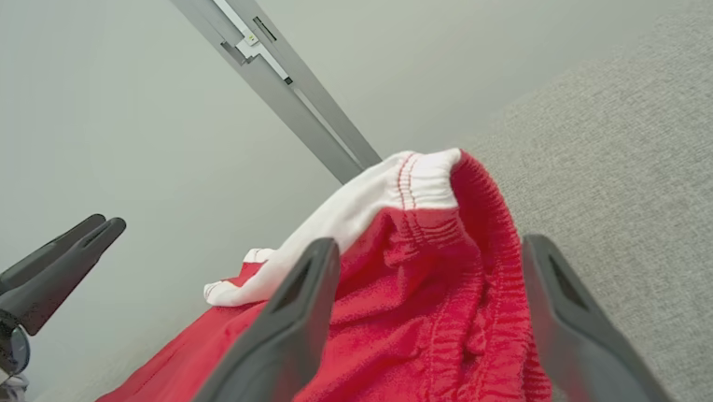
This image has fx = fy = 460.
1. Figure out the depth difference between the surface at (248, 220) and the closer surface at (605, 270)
approximately 59.4 centimeters
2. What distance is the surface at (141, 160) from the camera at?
approximately 72.0 centimeters
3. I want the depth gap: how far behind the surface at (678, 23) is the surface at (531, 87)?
approximately 34.0 centimeters
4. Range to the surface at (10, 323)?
approximately 28.3 centimeters
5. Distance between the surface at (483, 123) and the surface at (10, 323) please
approximately 32.2 centimeters
